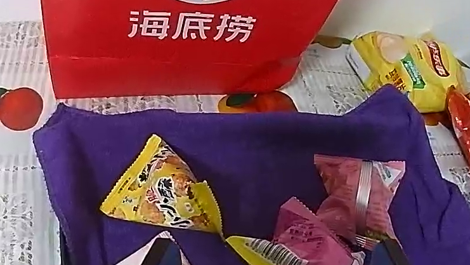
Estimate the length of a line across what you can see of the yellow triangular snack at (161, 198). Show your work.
True span ≈ 7.4 cm
Edges: (124, 170), (206, 232)
Apparent span = √((206 - 124)² + (232 - 170)²) = 103 px
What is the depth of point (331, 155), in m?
0.356
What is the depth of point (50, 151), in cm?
23.7
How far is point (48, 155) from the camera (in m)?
0.236
